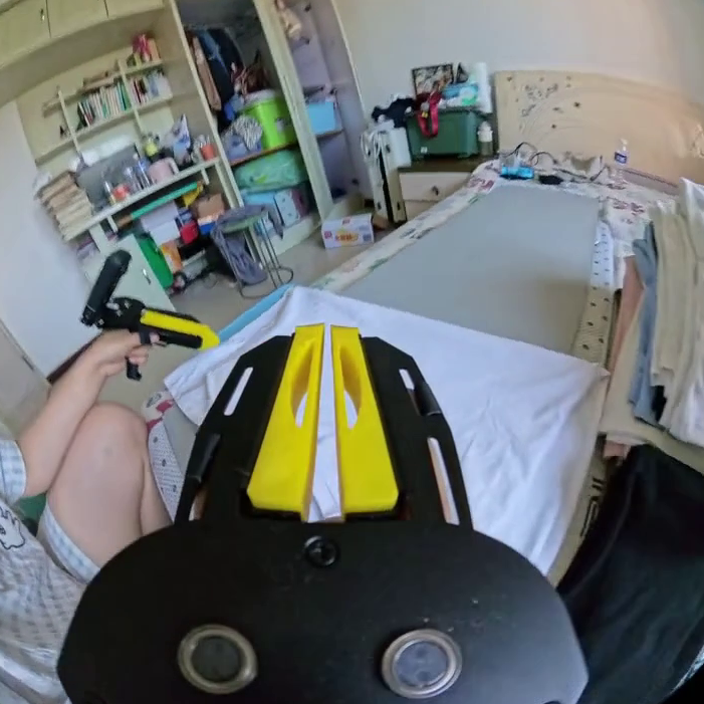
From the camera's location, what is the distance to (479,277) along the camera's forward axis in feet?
2.595

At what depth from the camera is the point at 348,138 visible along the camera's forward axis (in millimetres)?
3256

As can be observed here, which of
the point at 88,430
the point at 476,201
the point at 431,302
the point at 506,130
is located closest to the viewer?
the point at 88,430

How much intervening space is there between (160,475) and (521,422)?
0.728 metres

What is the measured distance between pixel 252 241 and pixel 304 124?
4.971 ft

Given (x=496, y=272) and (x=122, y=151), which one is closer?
(x=496, y=272)

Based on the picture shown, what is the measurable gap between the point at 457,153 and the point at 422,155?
1.245ft

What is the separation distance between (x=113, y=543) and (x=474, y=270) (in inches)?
47.44

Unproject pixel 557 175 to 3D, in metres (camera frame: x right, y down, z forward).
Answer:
(1.519, -1.243, 1.526)

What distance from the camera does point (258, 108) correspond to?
7.674 ft

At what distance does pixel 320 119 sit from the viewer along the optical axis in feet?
9.679

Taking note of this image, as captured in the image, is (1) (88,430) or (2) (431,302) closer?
(1) (88,430)

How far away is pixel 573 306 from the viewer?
0.618 meters

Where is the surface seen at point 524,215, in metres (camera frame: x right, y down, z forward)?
(0.823, -0.627, 1.122)

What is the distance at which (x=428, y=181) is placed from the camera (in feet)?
7.366

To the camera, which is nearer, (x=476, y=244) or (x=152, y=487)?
(x=152, y=487)

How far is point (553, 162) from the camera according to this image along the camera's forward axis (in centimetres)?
156.3

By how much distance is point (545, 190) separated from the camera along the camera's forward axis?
1394 millimetres

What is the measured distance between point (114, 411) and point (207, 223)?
2.694 metres

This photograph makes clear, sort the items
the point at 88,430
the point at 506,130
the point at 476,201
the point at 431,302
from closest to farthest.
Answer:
the point at 88,430, the point at 431,302, the point at 476,201, the point at 506,130

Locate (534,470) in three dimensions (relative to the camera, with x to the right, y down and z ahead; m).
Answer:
(0.288, 0.185, 0.377)

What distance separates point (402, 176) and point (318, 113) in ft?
5.698

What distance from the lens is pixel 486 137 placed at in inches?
79.54
